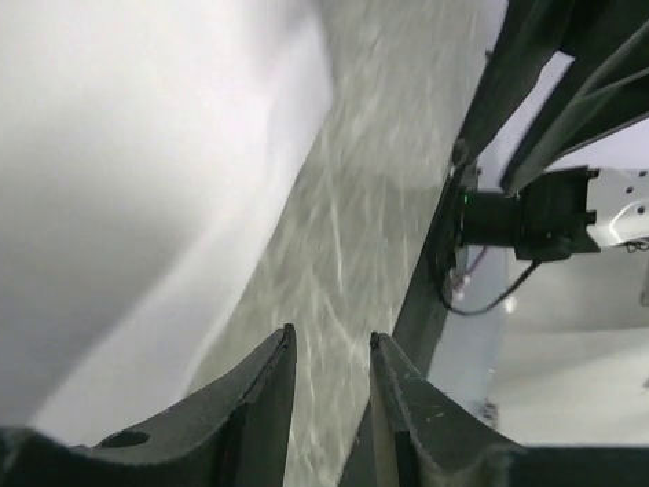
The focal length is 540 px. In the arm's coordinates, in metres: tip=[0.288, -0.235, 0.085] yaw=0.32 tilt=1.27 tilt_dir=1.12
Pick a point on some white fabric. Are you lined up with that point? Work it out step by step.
White fabric: at (124, 99)
Where the gripper would land, going straight down: (119, 316)
Error right in the picture ≈ 0.004 m
Error up in the picture ≈ 0.072 m
Picture right, in the arm's axes = (cos(yaw), sin(yaw)) = (cos(0.32), sin(0.32)) = (0.949, 0.315)
Picture up, in the arm's axes = (-sin(yaw), cos(yaw)) = (-0.315, 0.949)
Move = error right * picture right + error up * picture up = 0.004 * (0.949, 0.315) + 0.072 * (-0.315, 0.949) = (-0.019, 0.070) m
New position = tip + move = (0.288, -0.235) + (-0.019, 0.070) = (0.269, -0.165) m
Distance to move = sqrt((-0.019)^2 + 0.070^2) = 0.073 m
Lined up (within 0.02 m)? 0.073 >= 0.02, so no
